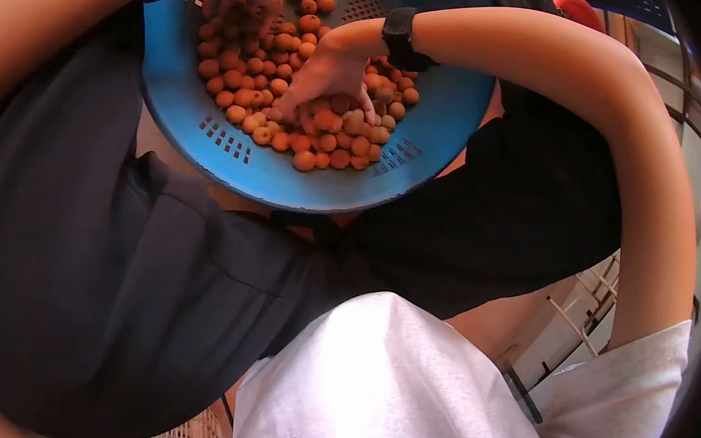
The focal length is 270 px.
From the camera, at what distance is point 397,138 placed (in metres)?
0.336

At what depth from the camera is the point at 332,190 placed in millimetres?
296

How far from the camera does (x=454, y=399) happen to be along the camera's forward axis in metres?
0.126

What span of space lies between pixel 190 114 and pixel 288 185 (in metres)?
0.127

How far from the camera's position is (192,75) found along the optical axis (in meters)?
0.215

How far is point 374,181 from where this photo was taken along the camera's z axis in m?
0.306

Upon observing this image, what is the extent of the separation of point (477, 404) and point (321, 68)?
0.906 feet

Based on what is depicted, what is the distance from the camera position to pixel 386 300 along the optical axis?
21.1cm

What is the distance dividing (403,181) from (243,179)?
0.173 m

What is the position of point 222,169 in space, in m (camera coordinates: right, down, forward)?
(-0.117, -0.047, 0.227)

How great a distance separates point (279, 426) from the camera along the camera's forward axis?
0.109 meters

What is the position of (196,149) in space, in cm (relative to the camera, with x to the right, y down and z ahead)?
(-13.7, -6.4, 20.9)

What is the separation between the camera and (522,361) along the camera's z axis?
1803 millimetres

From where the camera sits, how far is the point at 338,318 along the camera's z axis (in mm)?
183

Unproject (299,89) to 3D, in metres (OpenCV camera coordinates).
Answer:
(-0.045, -0.124, 0.232)
